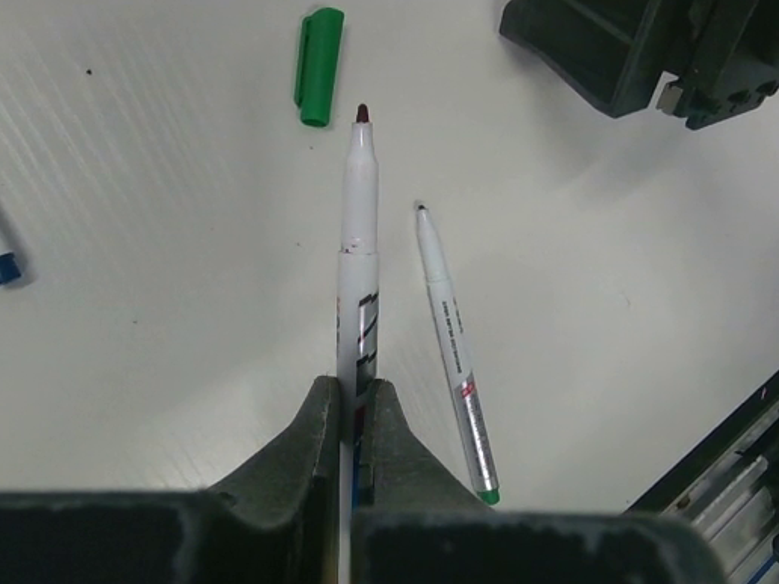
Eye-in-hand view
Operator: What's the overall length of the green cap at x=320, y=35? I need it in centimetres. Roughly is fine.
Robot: 4 cm
